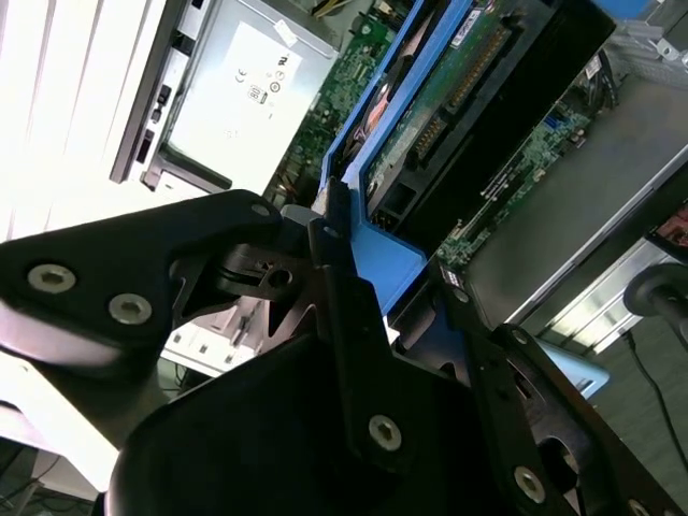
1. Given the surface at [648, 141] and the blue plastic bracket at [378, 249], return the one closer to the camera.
the blue plastic bracket at [378, 249]
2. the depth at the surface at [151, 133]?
approx. 28.9 centimetres
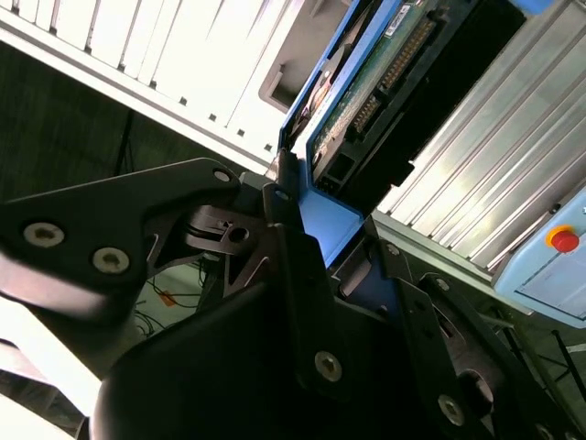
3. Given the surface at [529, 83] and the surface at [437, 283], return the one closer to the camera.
the surface at [437, 283]
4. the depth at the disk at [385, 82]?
approx. 11.4 centimetres
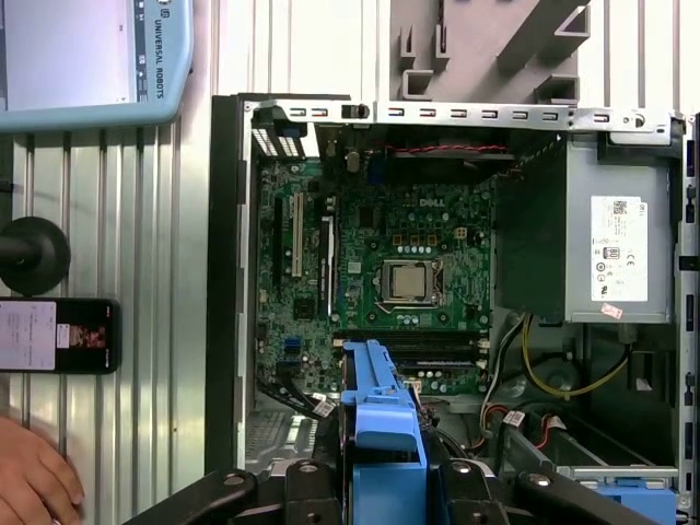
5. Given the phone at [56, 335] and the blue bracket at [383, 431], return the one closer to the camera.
the blue bracket
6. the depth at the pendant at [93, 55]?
approx. 43.9 centimetres
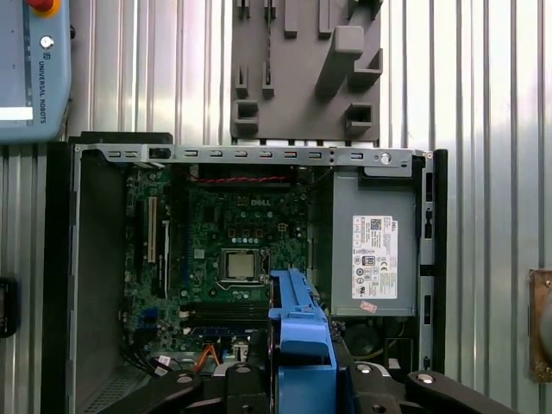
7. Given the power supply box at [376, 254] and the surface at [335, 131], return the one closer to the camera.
the power supply box at [376, 254]
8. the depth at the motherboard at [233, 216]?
approx. 45.5 centimetres
